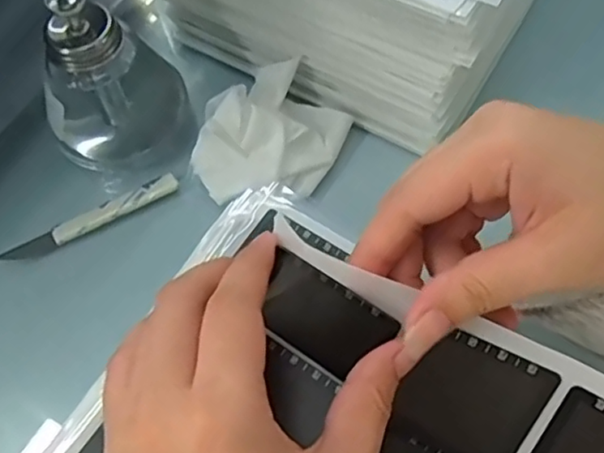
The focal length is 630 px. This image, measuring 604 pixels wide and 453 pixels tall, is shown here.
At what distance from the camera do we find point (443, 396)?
0.24 m

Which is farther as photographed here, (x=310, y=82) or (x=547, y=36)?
(x=547, y=36)

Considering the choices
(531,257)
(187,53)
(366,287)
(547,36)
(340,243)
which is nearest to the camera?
(531,257)

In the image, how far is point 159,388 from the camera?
0.18 metres

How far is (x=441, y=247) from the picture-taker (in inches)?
9.56

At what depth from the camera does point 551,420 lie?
230 millimetres

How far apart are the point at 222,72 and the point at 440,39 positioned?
0.16 metres

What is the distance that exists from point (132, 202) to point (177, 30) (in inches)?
4.96

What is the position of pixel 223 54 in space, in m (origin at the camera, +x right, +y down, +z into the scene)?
(-0.051, -0.110, 0.404)

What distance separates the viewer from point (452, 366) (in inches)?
9.33

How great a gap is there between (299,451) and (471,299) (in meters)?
0.07

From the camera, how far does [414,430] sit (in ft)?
0.82

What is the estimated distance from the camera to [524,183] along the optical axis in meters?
0.20

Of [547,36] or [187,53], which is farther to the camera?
[547,36]

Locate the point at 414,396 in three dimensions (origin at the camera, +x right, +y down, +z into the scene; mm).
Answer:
(44, 67, 246)

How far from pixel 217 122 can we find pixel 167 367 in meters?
0.19

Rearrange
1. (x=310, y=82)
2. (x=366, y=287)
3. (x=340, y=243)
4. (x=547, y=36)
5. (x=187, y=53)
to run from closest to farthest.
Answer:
1. (x=366, y=287)
2. (x=340, y=243)
3. (x=310, y=82)
4. (x=187, y=53)
5. (x=547, y=36)

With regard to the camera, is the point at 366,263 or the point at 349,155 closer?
the point at 366,263

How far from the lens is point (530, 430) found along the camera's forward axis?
0.23 m

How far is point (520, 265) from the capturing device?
207mm

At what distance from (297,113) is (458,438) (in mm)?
207

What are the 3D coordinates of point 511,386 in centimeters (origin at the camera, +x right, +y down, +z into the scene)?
(7.7, 5.9, 23.1)
